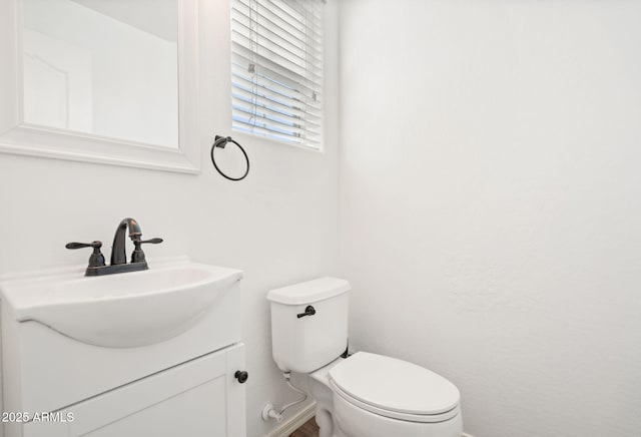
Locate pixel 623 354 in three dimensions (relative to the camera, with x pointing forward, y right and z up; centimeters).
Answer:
(102, 103, -46)

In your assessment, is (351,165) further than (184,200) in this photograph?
Yes

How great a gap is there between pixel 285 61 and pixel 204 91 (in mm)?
538

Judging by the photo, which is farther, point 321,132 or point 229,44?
point 321,132

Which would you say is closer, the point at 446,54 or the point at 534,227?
the point at 534,227

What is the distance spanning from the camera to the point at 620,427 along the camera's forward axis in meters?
1.03

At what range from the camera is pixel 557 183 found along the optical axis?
113 cm

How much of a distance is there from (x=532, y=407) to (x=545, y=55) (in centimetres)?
136

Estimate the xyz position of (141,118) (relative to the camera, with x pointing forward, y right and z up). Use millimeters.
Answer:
(975, -578, 322)

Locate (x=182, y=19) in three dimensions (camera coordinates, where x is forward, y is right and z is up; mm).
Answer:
(1057, -483, 697)

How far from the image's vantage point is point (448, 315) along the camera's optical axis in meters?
1.38

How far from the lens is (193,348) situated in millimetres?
735

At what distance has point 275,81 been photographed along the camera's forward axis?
4.73ft

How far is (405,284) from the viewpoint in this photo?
151 cm

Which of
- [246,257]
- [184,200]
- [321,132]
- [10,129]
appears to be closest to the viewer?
[10,129]

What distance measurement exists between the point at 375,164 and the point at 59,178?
4.25 ft

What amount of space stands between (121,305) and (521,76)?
1516 mm

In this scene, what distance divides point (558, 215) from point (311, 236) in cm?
104

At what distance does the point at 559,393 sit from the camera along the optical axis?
1124 mm

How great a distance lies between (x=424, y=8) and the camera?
144cm

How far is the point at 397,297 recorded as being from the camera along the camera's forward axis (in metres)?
1.54

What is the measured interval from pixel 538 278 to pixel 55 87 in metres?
1.71

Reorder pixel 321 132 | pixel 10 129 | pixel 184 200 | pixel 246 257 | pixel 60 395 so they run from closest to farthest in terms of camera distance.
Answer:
pixel 60 395 < pixel 10 129 < pixel 184 200 < pixel 246 257 < pixel 321 132
